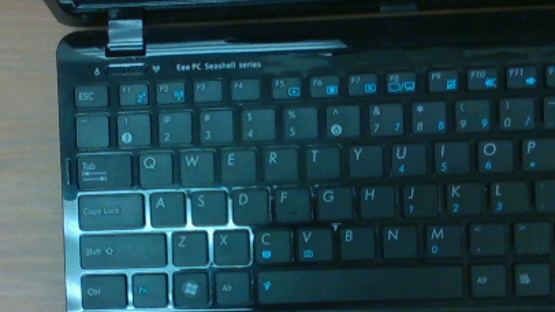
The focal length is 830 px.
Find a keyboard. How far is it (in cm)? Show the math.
Position in the image: (431, 178)
Edges: (347, 50), (349, 309)
Size in pixels = √((349 − 347)² + (309 − 50)²) = 259 px
Real size ≈ 11.1 cm
Distance from the camera = focal length × real size ÷ size in pixels = 830 × 11.1 ÷ 259 = 35.6 cm
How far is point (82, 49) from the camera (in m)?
0.363
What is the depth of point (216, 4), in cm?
36.0
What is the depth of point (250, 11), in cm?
36.3
